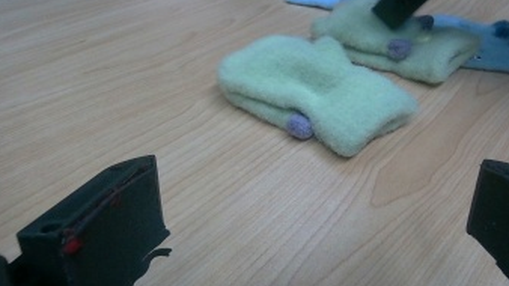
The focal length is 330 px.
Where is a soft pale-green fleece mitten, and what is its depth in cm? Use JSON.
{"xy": [289, 79], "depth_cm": 19.6}
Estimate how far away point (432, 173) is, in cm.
16.8
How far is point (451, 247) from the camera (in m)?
0.138
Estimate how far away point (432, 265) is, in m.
0.132
